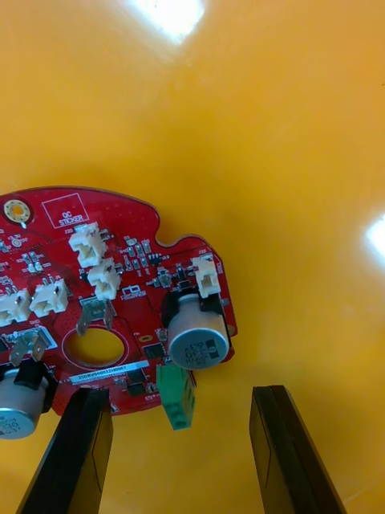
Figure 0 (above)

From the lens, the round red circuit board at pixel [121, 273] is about 9 cm away.
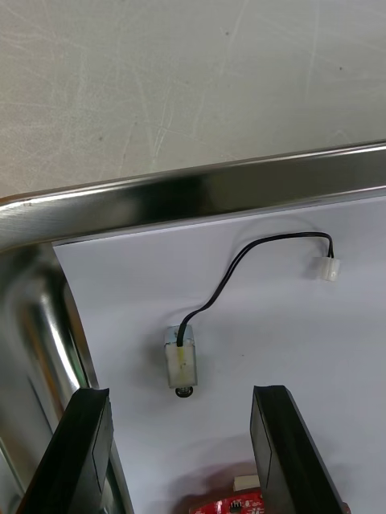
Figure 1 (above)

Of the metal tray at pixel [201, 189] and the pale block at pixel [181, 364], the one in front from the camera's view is the metal tray.
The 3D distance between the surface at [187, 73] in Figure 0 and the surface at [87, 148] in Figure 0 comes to 3 cm.
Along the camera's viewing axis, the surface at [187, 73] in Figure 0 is 8 cm out.
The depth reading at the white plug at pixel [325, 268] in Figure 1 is 12 cm.
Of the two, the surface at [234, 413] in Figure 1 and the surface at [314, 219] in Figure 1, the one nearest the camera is the surface at [314, 219] in Figure 1.
